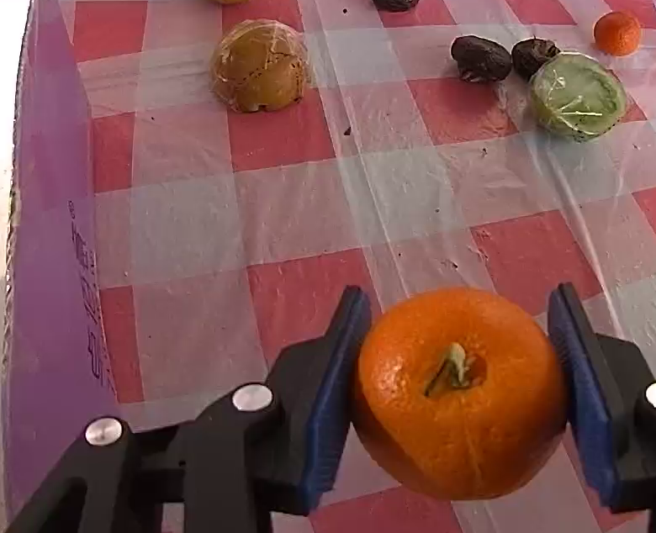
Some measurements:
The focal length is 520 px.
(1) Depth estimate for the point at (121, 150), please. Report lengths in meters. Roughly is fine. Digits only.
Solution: 0.27
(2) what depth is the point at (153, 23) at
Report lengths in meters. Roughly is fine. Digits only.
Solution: 0.32
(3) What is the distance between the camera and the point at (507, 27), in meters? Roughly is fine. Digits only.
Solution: 0.34
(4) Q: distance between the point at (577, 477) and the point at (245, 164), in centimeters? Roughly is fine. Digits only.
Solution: 22
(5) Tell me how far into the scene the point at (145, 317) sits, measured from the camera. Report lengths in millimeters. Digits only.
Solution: 229
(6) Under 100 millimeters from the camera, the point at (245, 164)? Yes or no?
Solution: no
